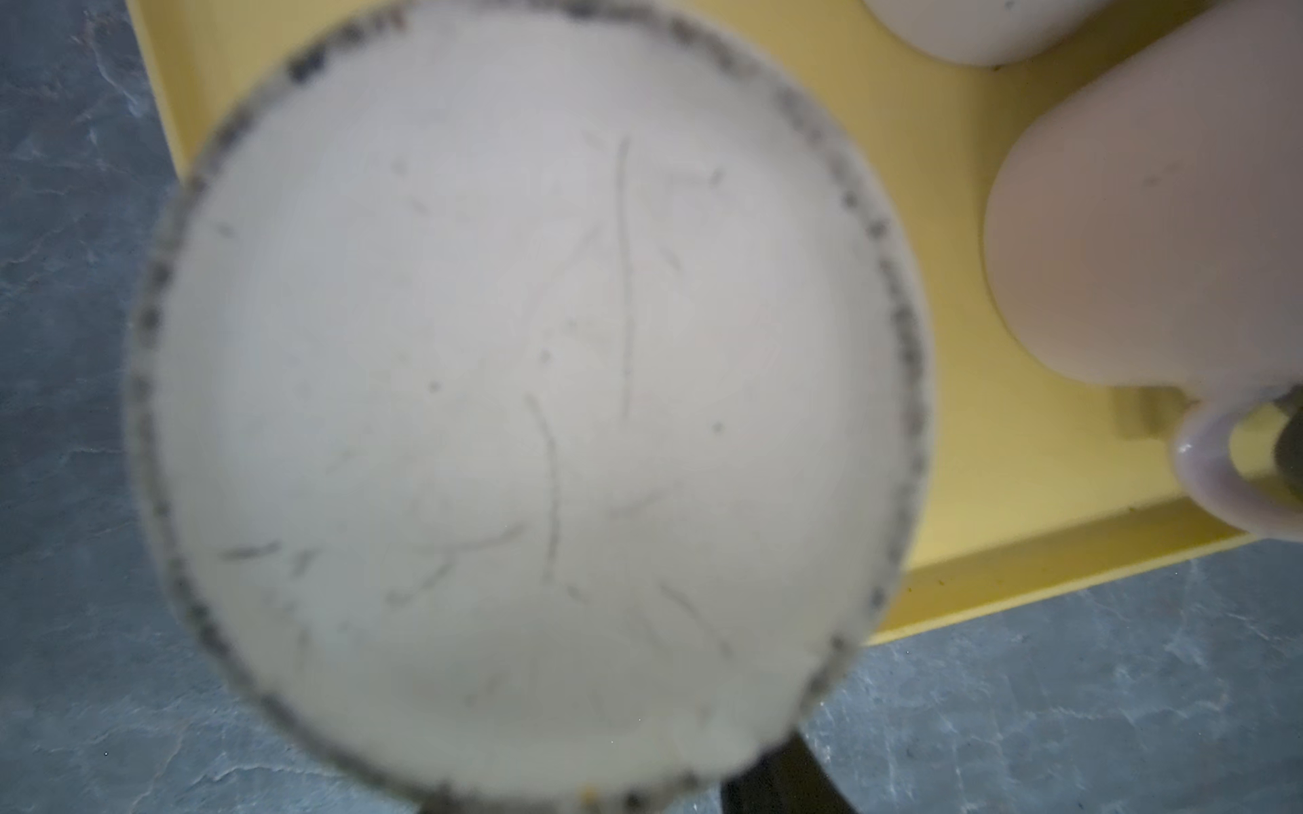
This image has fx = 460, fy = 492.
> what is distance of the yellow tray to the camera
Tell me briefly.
Roughly 13.6 centimetres from the viewpoint.
